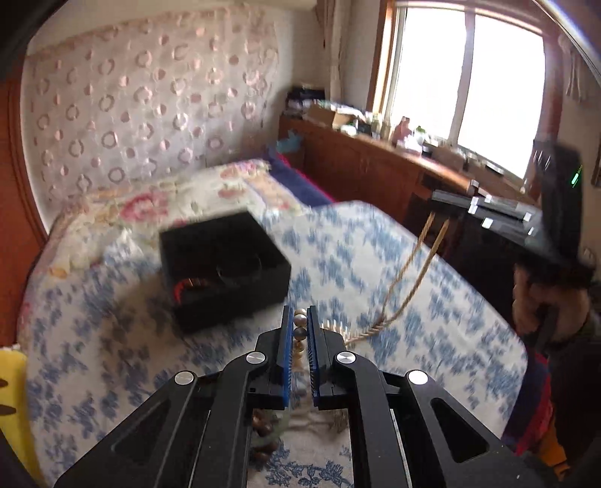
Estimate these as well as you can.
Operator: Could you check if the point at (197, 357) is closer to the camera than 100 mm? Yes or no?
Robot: No.
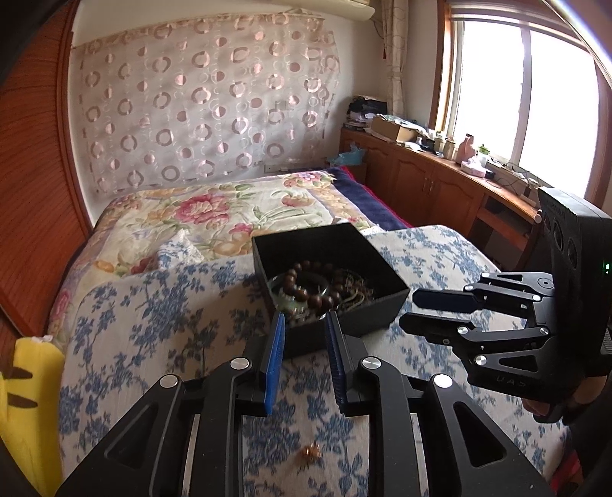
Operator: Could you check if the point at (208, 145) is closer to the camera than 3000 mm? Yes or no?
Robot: Yes.
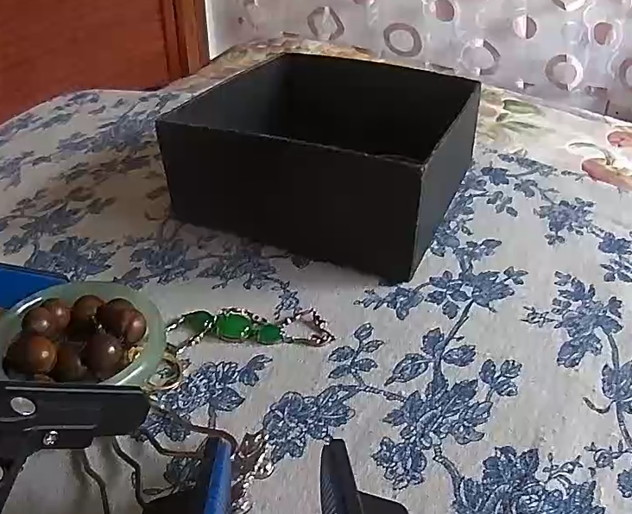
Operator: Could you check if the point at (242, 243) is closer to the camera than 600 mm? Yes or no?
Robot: Yes.
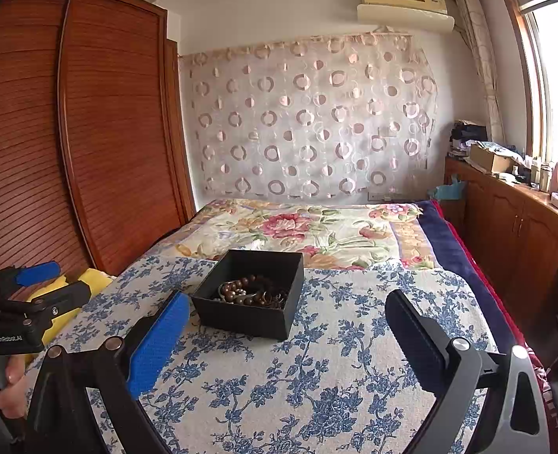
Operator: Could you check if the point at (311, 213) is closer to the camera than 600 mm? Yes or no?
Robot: No.
